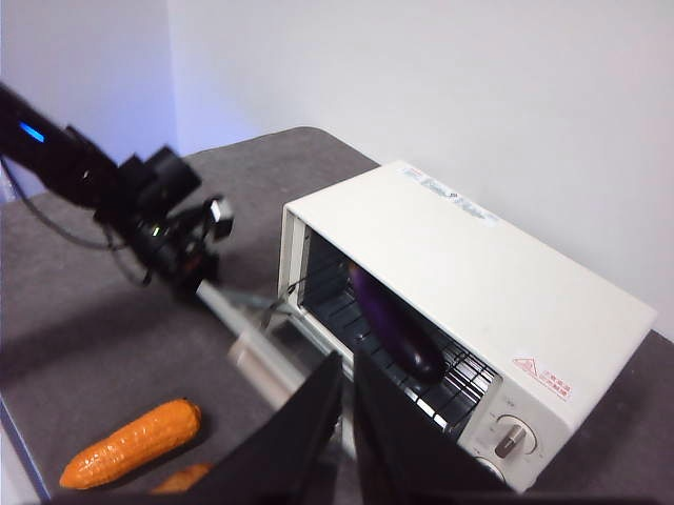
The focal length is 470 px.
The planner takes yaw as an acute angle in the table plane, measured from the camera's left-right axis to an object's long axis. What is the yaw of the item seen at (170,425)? 37 degrees
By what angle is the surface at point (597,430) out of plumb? 90 degrees
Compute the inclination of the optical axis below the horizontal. 40 degrees
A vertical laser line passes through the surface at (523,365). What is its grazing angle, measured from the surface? 89 degrees
